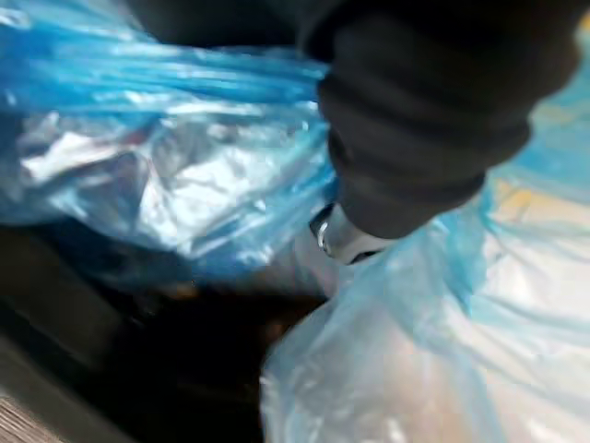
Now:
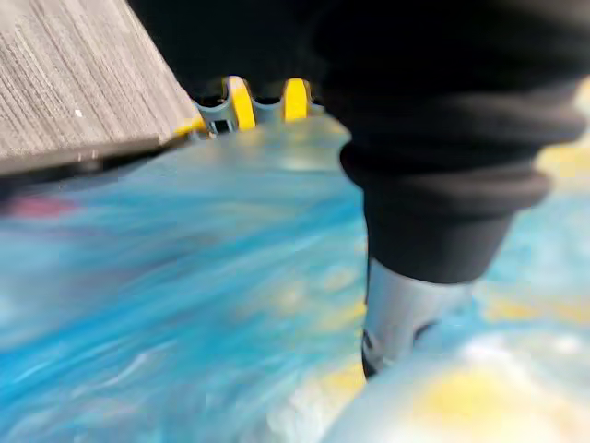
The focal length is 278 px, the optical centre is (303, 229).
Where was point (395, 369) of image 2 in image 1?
moved
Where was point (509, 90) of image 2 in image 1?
on the gripper
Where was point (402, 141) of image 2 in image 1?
on the gripper
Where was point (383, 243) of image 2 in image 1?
on the gripper
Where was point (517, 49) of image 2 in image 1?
on the gripper
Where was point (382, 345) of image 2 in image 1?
on the gripper
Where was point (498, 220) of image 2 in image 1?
on the gripper
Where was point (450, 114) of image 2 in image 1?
on the gripper
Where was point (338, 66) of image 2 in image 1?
on the gripper
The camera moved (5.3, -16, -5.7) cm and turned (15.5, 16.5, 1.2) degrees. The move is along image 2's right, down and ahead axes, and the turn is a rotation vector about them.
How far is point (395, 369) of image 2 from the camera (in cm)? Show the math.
Match in image 1: it moved, so can't triangulate
Depth ≈ 10.4 cm
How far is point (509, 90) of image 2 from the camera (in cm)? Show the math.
Match in image 1: it moves with the camera, so can't triangulate
Depth ≈ 5.2 cm
